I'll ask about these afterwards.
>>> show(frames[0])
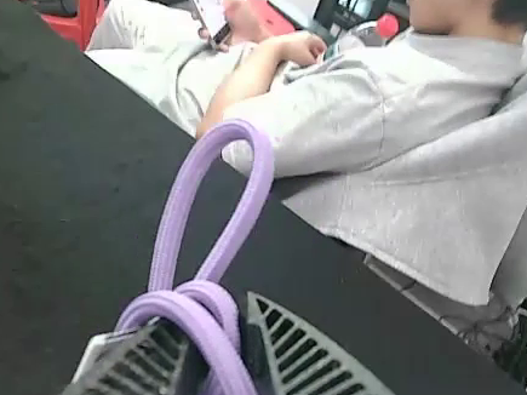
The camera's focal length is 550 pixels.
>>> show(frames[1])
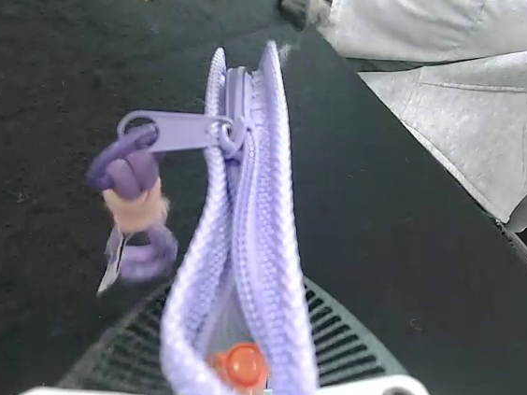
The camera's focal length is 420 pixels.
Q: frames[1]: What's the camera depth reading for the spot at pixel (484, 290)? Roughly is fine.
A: about 38 cm
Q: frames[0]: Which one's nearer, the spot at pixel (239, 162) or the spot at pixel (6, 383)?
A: the spot at pixel (6, 383)
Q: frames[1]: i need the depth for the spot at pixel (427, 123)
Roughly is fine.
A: about 53 cm
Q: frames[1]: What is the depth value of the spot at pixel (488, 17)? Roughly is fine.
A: about 49 cm
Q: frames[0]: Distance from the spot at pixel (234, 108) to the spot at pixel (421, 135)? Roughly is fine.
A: about 27 cm
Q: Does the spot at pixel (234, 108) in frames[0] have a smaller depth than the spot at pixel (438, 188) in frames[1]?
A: no
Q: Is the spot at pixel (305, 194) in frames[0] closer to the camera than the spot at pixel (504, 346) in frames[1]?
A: no
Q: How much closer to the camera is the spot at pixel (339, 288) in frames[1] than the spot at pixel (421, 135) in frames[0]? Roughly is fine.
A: 34 cm
